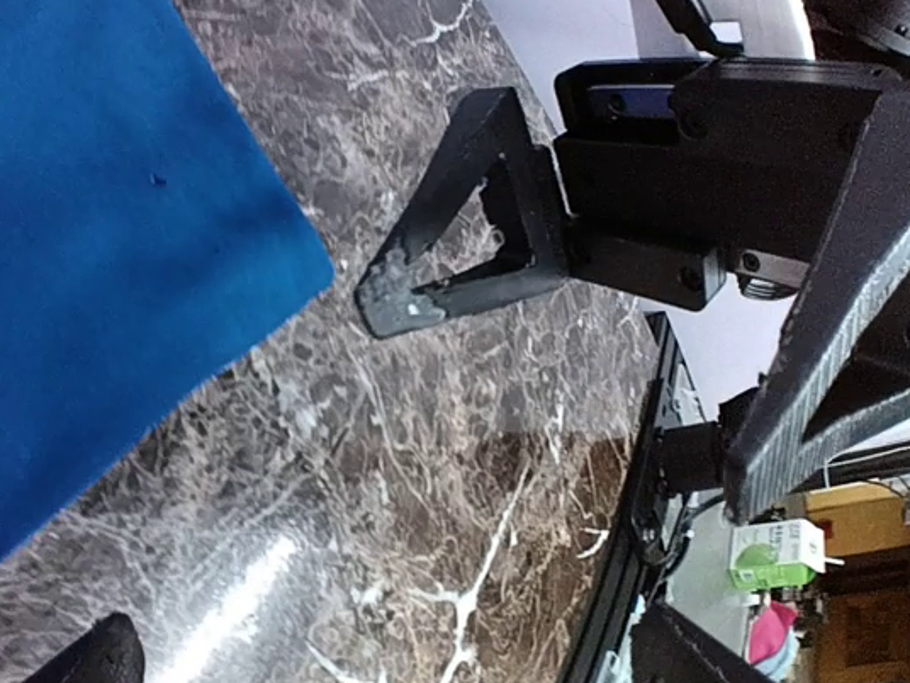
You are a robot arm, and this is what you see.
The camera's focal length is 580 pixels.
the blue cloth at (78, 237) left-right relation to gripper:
Left
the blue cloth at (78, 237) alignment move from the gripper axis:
9.4 centimeters to the left / 5.0 centimeters up
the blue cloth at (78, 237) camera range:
16.2 centimeters
